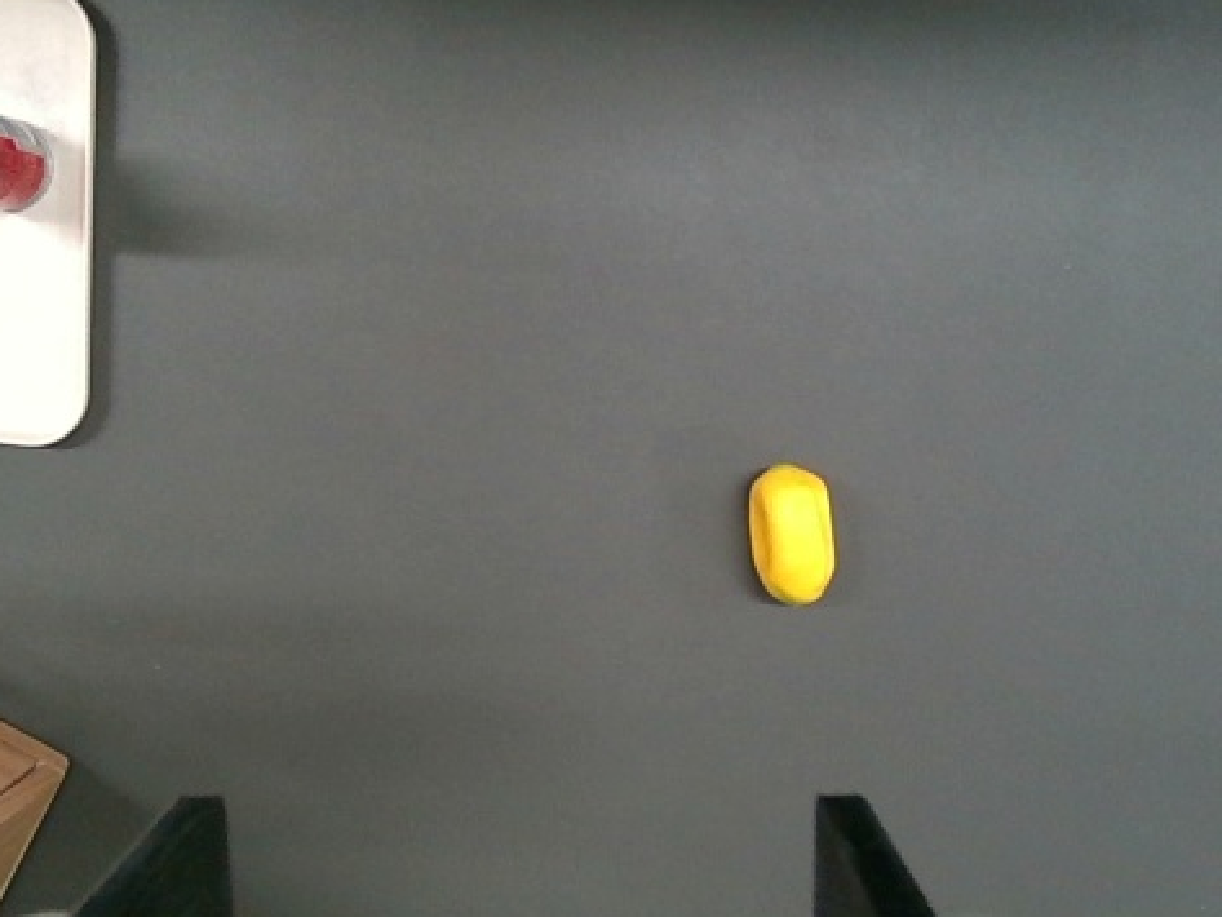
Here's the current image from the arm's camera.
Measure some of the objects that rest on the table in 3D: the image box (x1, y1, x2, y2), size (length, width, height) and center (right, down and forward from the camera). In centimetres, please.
yellow block: [749, 465, 837, 607], [7.8, 4.5, 4.8], [10.4, 4.3, 58.6] cm

